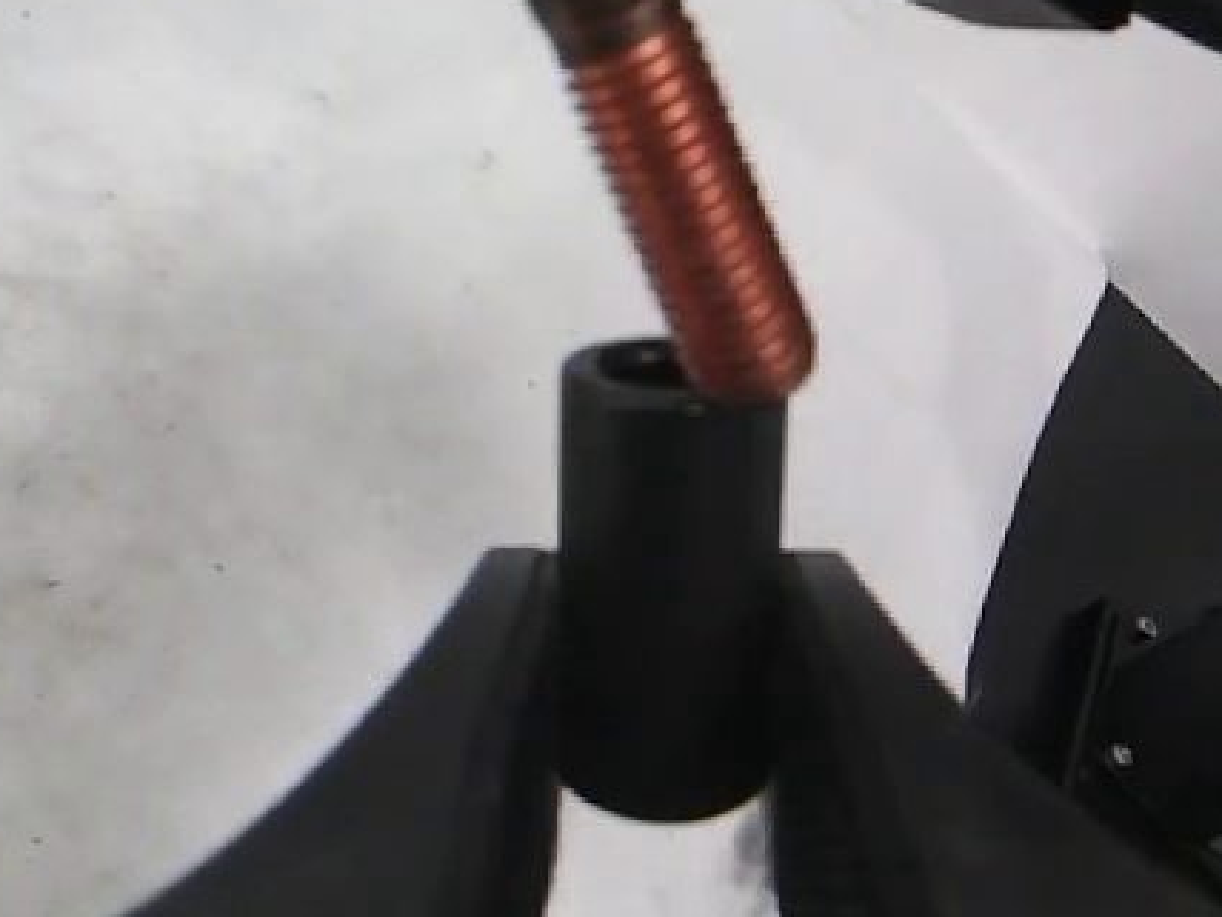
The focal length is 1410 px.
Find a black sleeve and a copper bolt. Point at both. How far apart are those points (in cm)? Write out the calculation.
Black sleeve: pixel (669, 589), depth ≈ 10.3 cm
Copper bolt: pixel (672, 189), depth ≈ 8.9 cm
Difference across the image ≈ 2.9 cm
Depth difference = 10.3 - 8.9 = 1.4 cm
Total distance = √(difference across the image² + depth difference²) = √(2.9² + 1.4²) = 3.2 cm
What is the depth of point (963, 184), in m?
0.720
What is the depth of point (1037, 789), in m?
0.081
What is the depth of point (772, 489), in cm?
10.7
